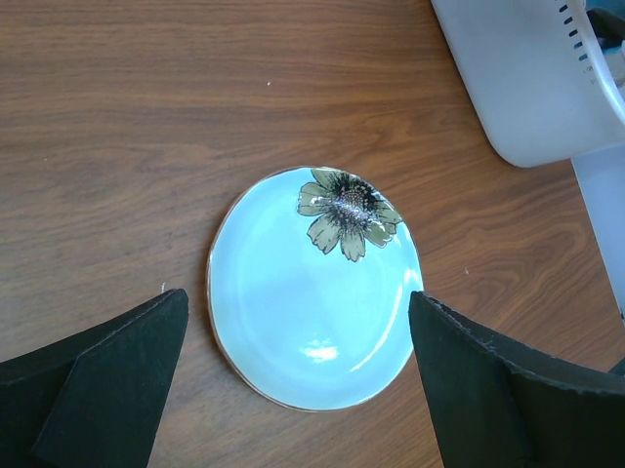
> How much approach distance remains between the fingertips and the plate at (313, 275)?
A. 206 mm B. 57 mm C. 109 mm D. 30 mm
C. 109 mm
> Need the left-right offset of the plate at (313, 275) wrt the fingertips. Use mm. No need to be exact.
5 mm to the right
